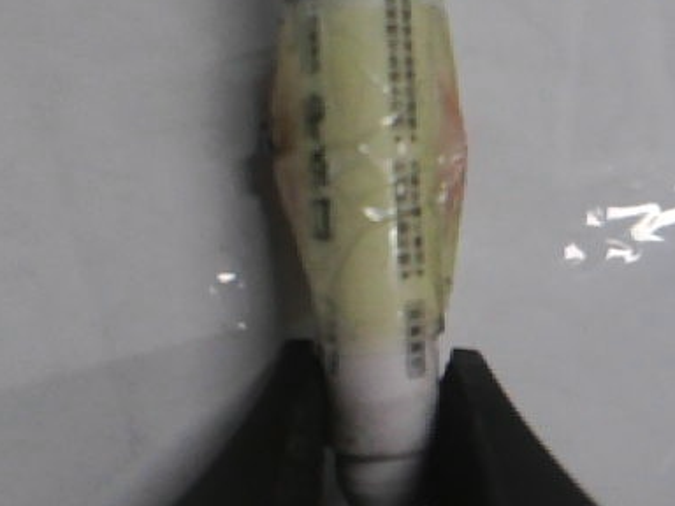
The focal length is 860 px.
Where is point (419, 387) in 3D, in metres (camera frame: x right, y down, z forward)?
(0.010, 0.016, 0.103)

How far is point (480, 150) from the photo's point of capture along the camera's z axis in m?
0.141

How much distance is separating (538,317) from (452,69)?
55 mm

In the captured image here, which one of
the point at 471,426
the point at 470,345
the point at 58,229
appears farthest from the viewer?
the point at 470,345

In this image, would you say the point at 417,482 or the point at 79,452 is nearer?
the point at 417,482

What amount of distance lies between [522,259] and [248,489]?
7.7 cm

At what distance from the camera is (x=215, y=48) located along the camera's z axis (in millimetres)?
127

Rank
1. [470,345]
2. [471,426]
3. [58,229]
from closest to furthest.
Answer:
[471,426] < [58,229] < [470,345]

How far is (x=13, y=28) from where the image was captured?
0.387 ft

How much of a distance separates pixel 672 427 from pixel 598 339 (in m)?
0.022

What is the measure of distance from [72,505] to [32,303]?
28 millimetres

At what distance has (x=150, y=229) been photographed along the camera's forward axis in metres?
0.125

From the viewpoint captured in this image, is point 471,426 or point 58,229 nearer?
point 471,426

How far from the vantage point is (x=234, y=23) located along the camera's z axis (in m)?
0.127

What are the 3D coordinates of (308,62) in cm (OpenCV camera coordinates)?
(-0.3, -2.2, 10.0)

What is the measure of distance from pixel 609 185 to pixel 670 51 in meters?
0.028

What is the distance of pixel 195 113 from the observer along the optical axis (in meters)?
0.126

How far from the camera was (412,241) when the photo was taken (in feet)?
0.331

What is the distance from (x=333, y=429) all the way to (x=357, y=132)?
35 mm

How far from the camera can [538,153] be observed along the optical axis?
0.145 meters

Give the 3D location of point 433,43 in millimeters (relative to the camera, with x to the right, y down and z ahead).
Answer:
(12, -25, 102)

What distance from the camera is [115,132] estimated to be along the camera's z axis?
123 millimetres

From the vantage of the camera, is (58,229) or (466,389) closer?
(466,389)
